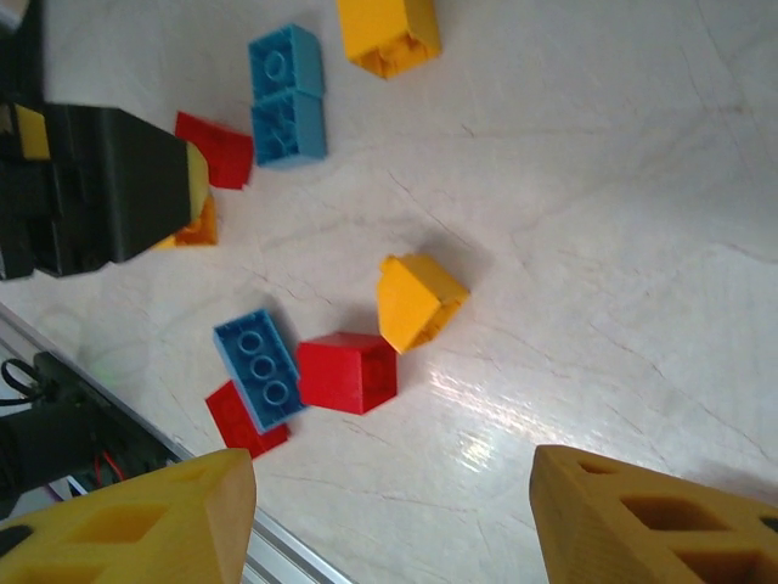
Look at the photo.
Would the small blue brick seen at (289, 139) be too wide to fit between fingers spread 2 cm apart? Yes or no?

yes

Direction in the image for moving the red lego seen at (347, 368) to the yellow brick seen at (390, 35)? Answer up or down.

up

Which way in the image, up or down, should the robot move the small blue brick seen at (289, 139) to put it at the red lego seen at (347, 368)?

down

